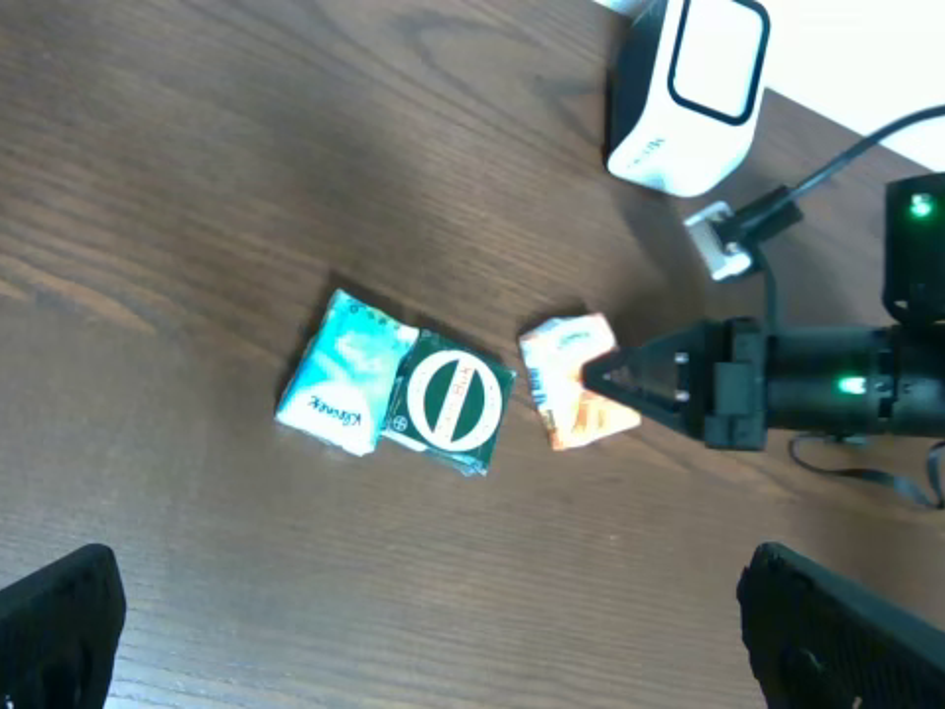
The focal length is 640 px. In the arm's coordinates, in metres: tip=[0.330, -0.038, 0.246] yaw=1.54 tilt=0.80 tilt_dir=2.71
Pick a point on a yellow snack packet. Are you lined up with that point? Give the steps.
Yellow snack packet: pixel (567, 341)
Spot straight below the gripper: (239, 545)
Offset right in the picture ~ 0.183 m
Offset up in the picture ~ 0.121 m
Picture right, in the arm's axes = (cos(yaw), sin(yaw)) = (cos(1.54), sin(1.54)) = (0.031, 1.000)
Picture up, in the arm's axes = (-sin(yaw), cos(yaw)) = (-1.000, 0.031)
Move = offset right * picture right + offset up * picture up = 0.183 * (0.031, 1.000) + 0.121 * (-1.000, 0.031) = (-0.115, 0.187) m
New position = tip + move = (0.330, -0.038) + (-0.115, 0.187) = (0.215, 0.149) m
Length of the move = sqrt((-0.115)**2 + 0.187**2) = 0.220 m
Lined up (within 0.02 m)? 0.220 >= 0.02, so no
